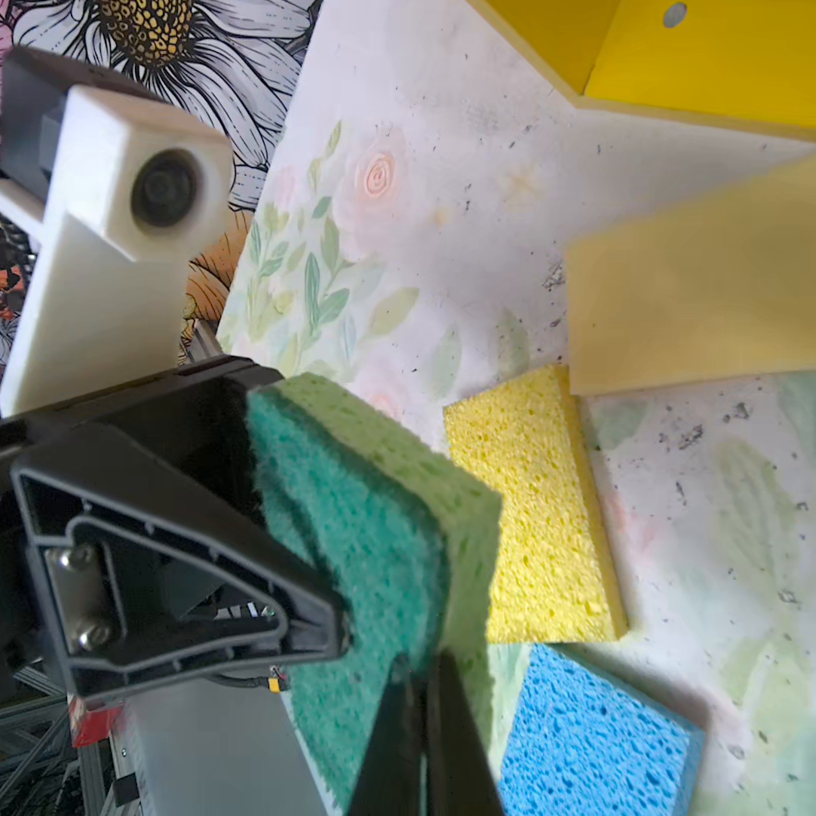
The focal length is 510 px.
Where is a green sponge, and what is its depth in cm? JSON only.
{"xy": [389, 519], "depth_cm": 8.4}
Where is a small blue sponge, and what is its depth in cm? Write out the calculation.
Position in the image: (600, 754)
Edge pixels: (513, 727), (696, 775)
Span in the image = sqrt((696 - 513)^2 + (775 - 727)^2) = 189 px
Real span: about 8.0 cm
Depth = focal length * real span / span in the image = 510 * 8.0 / 189 = 21.6 cm
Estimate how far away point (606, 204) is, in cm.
25.2
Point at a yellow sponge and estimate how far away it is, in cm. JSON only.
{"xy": [515, 434], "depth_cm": 26.2}
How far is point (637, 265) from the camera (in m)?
0.219
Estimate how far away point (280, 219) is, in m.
0.489
